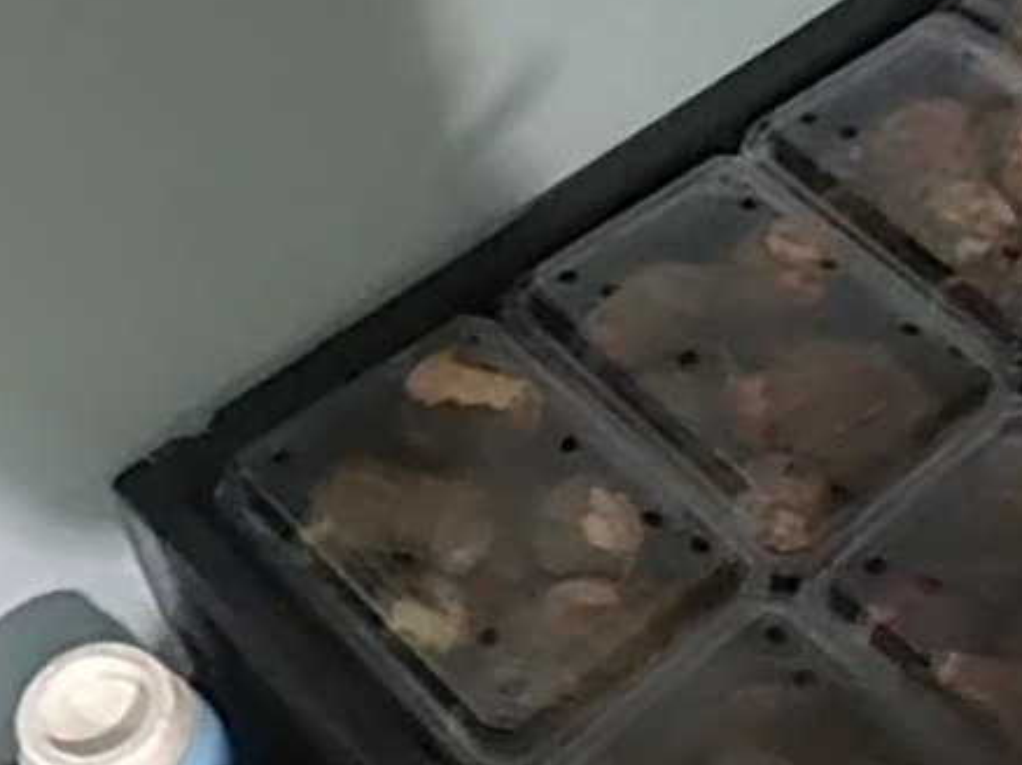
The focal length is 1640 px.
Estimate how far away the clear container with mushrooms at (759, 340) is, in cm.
65.5
